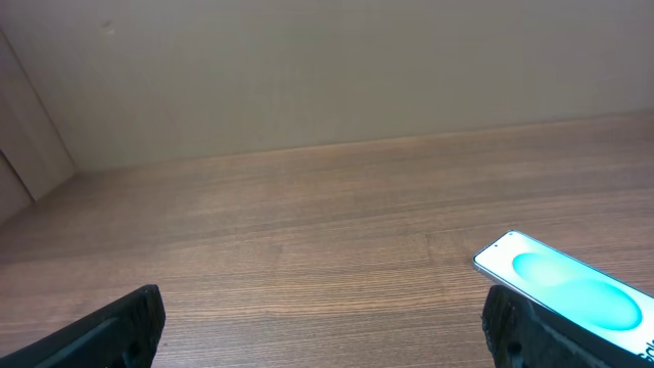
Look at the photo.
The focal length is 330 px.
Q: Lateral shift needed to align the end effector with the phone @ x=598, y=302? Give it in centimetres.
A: right by 22.0
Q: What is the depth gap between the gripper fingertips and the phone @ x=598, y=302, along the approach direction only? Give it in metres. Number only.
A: 0.126
